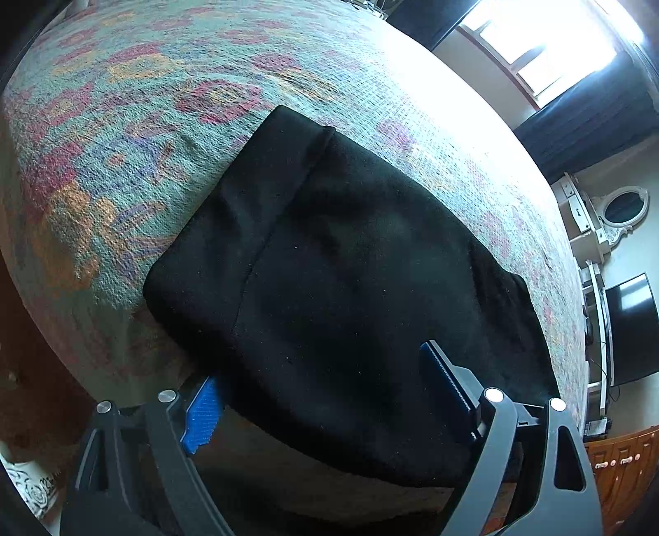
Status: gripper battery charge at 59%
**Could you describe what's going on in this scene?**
A folded black piece of fabric lies on a bed with a colorful cover, and two gripper jaws reach in from the bottom of the view. Behind the bed is a room with a bright window, dark curtains, a white dressing table with an oval mirror, and a television. A brown wooden cabinet stands at the lower right.

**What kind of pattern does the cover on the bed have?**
A multicolored floral pattern

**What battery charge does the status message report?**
59%

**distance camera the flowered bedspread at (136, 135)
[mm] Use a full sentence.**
The camera sees the flowered bedspread at (136, 135) at a depth of 177 millimeters.

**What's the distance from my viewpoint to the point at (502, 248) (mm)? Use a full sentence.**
Relative to the camera, the point at (502, 248) sits at a depth of 403 millimeters.

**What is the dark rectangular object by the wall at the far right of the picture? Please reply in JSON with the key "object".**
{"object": "flat-screen TV"}

